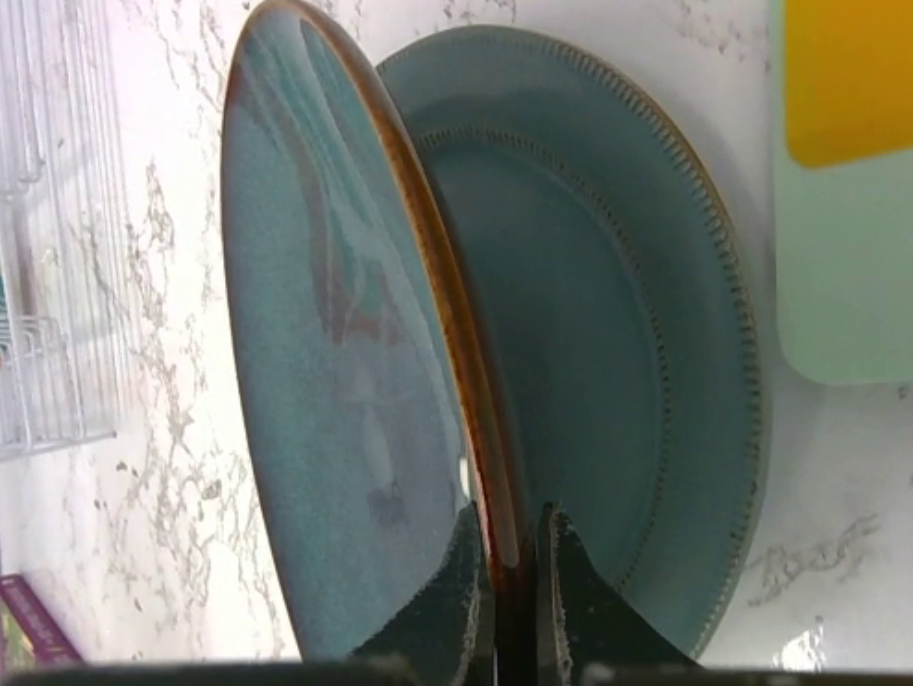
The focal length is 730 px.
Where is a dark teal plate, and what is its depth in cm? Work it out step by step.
Position in the image: (584, 215)
Endpoints: (514, 29), (717, 618)
Span in the image = sqrt((717 - 514)^2 + (618 - 29)^2) = 623 px
Real span ≈ 16.1 cm
Distance = focal length * real span / span in the image = 730 * 16.1 / 623 = 18.9 cm
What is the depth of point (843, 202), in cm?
15.4
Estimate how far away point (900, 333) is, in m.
0.146
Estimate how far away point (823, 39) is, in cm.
15.5
